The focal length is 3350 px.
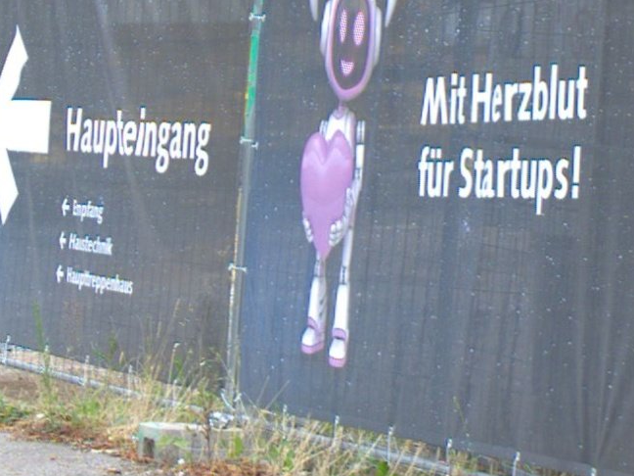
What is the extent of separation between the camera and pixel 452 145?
9.79 metres

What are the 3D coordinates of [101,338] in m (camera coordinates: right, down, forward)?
(-0.81, 0.37, 12.54)

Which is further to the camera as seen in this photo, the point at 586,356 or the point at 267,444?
the point at 267,444

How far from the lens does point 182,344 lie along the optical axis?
1210 centimetres

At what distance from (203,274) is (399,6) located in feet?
6.56

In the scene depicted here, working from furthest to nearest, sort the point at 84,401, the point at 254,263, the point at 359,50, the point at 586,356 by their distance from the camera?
the point at 84,401 → the point at 254,263 → the point at 359,50 → the point at 586,356

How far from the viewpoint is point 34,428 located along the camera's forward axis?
1266cm

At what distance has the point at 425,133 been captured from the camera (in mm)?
10022

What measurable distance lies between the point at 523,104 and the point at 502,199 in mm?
347

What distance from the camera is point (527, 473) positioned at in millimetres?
9225

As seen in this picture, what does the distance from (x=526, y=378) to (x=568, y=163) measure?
2.14ft

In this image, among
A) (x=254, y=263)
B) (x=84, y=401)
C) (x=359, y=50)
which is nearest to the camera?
(x=359, y=50)

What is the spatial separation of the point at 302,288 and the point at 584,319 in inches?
91.6

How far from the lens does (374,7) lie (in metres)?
10.5

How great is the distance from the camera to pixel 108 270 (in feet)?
42.5

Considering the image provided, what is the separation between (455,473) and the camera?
967cm

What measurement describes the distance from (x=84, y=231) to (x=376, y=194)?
299 cm

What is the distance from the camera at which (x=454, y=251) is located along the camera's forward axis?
9.75 meters

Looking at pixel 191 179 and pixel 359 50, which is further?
pixel 191 179

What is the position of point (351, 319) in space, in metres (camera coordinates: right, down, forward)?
(0.11, 0.26, 10.58)

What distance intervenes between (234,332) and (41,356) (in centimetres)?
269

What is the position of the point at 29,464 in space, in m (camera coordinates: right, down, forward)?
(-1.02, 0.80, 11.91)

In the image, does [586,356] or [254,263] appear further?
[254,263]
